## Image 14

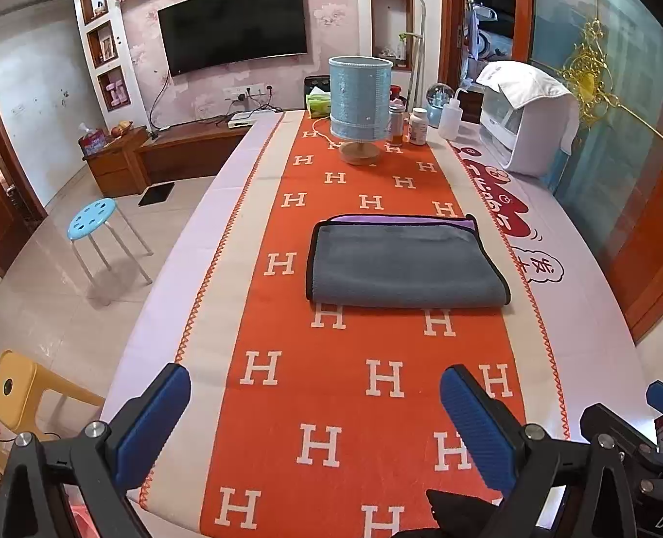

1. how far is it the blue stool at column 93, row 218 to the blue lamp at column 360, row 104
1.303 m
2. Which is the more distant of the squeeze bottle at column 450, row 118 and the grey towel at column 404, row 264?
The squeeze bottle
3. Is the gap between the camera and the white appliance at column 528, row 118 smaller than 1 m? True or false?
True
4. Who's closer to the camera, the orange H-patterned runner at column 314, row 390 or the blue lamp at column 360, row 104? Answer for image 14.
The orange H-patterned runner
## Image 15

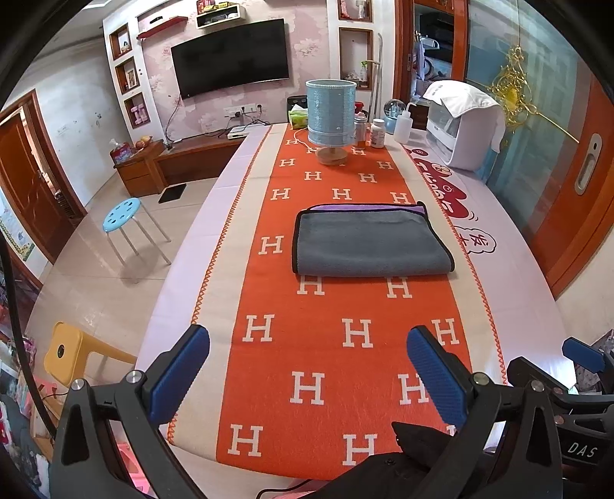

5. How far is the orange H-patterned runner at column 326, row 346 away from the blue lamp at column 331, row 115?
0.531 m
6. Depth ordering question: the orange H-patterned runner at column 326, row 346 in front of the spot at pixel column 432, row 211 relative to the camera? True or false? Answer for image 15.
True
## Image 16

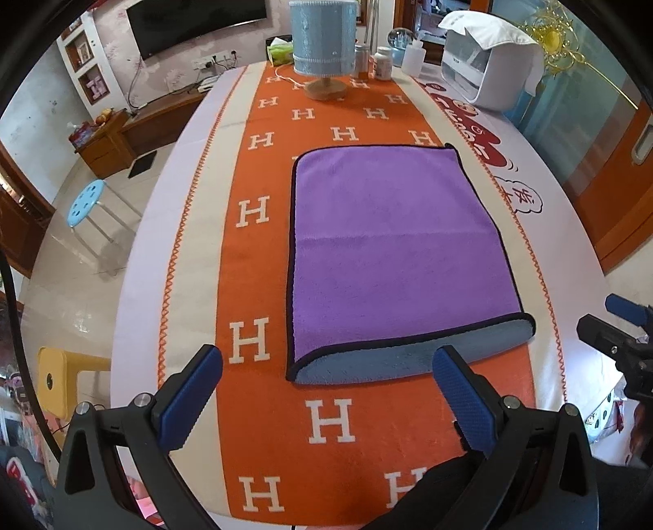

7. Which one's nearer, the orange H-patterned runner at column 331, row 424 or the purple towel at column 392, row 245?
The orange H-patterned runner
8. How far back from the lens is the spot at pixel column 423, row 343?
0.228 m
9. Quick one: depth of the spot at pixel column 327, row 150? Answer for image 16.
0.364 m
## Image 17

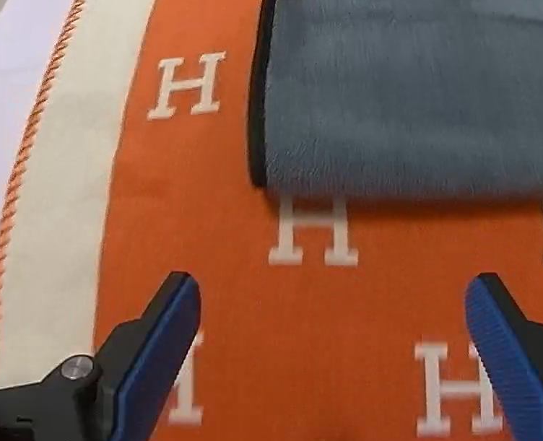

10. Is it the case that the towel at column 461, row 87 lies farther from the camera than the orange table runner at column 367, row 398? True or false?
True
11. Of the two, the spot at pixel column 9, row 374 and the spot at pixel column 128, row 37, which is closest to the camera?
The spot at pixel column 9, row 374
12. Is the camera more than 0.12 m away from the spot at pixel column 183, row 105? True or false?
True
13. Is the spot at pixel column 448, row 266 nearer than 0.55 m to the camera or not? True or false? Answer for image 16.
True
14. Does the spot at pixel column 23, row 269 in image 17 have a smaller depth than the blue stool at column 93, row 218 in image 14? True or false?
True
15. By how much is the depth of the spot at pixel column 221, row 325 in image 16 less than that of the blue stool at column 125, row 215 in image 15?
0.824 m
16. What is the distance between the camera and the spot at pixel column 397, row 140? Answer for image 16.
0.387 m
